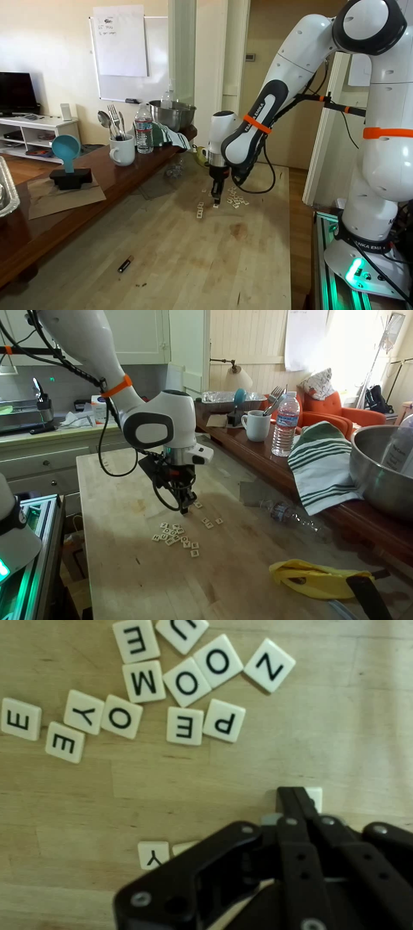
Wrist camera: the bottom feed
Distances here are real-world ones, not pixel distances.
The straight-line distance between the spot at pixel 167,856 and the spot at pixel 139,737 is 75 mm.
Of the spot at pixel 167,856 and the spot at pixel 268,722, the one farther from the camera is the spot at pixel 167,856.
The real-world distance between the spot at pixel 221,648 and the spot at pixel 306,701 is approximately 50 mm.
The depth of the spot at pixel 139,737 is 177 mm.
The camera sees the spot at pixel 150,753 at a depth of 179 mm.
